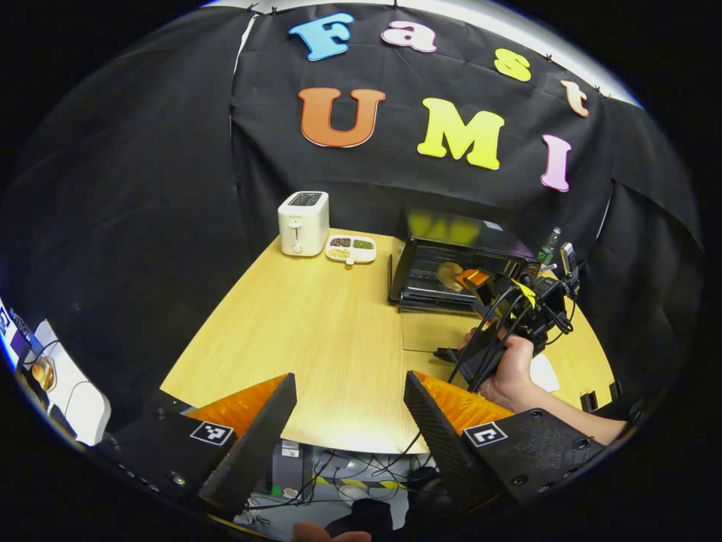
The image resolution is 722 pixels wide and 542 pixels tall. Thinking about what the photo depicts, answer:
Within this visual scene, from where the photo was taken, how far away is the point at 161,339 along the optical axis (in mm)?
572

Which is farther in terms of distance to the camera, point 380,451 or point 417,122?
point 417,122

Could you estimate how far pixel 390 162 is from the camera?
0.783 m

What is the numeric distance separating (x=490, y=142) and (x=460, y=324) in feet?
2.518

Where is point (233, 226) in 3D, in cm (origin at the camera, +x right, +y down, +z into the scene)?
(-47.9, -19.5, 80.3)

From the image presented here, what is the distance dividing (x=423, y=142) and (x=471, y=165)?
20.6 centimetres

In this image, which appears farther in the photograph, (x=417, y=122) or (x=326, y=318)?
(x=417, y=122)

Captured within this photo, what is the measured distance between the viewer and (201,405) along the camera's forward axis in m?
0.262

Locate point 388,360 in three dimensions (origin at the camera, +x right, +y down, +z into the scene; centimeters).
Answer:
(5.1, 18.6, 40.8)

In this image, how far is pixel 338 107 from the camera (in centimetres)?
65.6

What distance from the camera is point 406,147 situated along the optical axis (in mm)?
746

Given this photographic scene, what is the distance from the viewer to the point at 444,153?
0.747 m

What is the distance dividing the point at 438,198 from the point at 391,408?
0.801 metres

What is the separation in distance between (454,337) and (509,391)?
0.267 m

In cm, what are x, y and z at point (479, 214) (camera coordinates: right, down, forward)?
(47.6, -25.8, 86.1)

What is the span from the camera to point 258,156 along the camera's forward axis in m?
0.736

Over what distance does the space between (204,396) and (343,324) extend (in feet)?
1.024

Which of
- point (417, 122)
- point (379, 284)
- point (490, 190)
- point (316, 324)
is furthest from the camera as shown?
point (490, 190)

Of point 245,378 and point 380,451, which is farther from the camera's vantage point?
point 245,378

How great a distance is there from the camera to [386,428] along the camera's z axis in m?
0.290

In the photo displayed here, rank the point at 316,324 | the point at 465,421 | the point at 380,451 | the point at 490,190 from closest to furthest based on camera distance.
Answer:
the point at 465,421
the point at 380,451
the point at 316,324
the point at 490,190

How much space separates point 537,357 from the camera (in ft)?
1.312

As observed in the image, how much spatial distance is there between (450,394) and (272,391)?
3.86 inches
